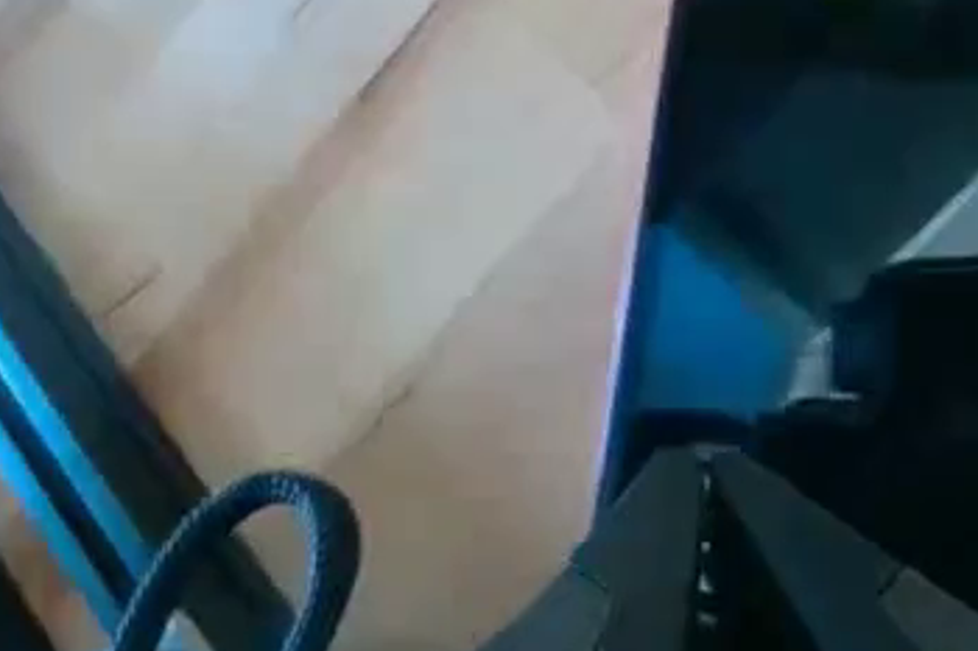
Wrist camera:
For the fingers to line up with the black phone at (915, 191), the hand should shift 3.5 cm right.
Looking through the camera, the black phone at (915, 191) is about 13.6 cm away.
